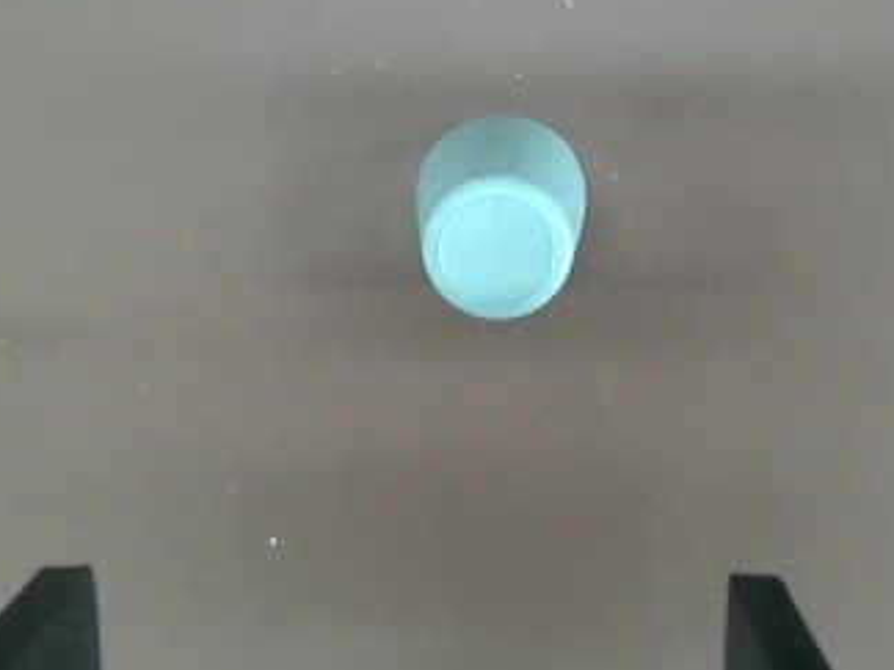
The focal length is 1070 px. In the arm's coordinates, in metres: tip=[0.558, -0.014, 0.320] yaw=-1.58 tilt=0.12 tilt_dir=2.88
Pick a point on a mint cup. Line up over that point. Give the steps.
Mint cup: pixel (503, 221)
Spot straight below the gripper: (475, 222)
Gap right in the image ~ 0.011 m
Gap up in the image ~ 0.000 m
Image right, in the arm's axes = (cos(yaw), sin(yaw)) = (cos(-1.58), sin(-1.58)) = (-0.009, -1.000)
Image up, in the arm's axes = (-sin(yaw), cos(yaw)) = (1.000, -0.009)
Move = gap right * image right + gap up * image up = 0.011 * (-0.009, -1.000) + 0.000 * (1.000, -0.009) = (0.000, -0.011) m
Target = tip + move = (0.558, -0.014) + (0.000, -0.011) = (0.558, -0.025) m
Distance to move = sqrt(0.000**2 + (-0.011)**2) = 0.011 m
Lined up already (within 0.02 m)? 0.011 < 0.02, so yes
